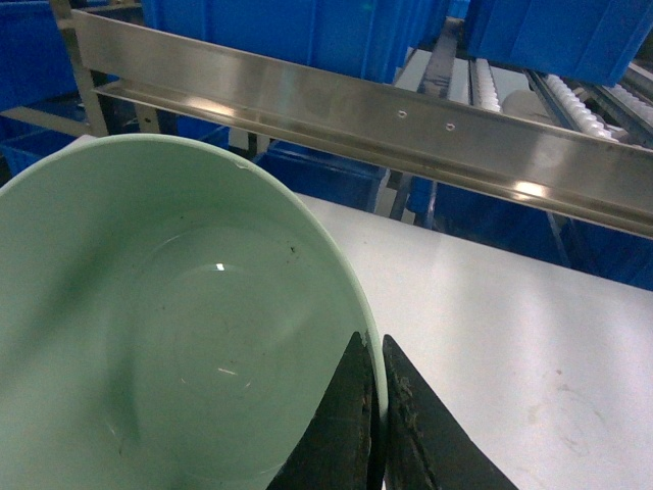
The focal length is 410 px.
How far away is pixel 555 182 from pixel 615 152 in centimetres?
6.5

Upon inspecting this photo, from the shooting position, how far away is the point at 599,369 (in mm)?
453

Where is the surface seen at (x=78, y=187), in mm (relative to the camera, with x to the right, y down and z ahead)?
(-64, -17, 104)

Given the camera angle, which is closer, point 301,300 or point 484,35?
point 301,300

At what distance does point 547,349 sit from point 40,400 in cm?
47.8

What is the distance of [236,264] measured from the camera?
0.134m

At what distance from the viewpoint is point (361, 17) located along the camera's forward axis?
436 mm

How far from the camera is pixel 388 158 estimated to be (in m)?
0.520

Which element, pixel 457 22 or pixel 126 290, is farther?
pixel 457 22

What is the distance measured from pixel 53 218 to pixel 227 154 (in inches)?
2.35

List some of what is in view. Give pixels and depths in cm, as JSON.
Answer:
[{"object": "steel rail", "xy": [408, 124], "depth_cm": 48.5}, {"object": "white table", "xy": [490, 306], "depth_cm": 49.7}]

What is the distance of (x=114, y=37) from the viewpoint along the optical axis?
525mm

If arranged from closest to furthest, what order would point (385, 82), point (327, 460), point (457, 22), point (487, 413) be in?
point (327, 460) → point (487, 413) → point (385, 82) → point (457, 22)

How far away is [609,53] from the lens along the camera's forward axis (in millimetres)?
791

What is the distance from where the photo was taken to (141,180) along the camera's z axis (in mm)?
108

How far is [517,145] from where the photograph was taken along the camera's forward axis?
18.64 inches

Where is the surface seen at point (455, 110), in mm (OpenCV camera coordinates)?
(140, -164, 464)

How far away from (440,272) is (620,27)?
25.23 inches
